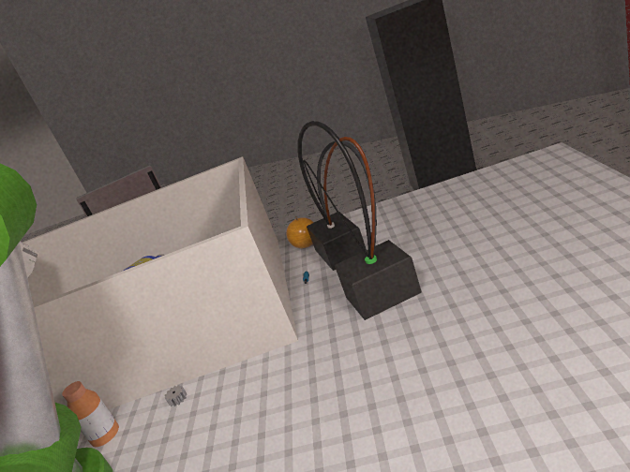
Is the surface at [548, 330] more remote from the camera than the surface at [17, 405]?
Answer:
Yes.
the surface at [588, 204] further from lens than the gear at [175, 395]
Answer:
Yes.
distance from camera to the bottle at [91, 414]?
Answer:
It's roughly 70.6 centimetres from the lens.
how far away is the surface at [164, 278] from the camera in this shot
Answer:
Roughly 71.8 centimetres.
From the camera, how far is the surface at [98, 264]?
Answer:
That's 110.3 centimetres.
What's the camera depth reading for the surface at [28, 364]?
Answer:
Maybe 53.4 centimetres.
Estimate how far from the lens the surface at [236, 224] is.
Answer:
Maybe 111.7 centimetres.
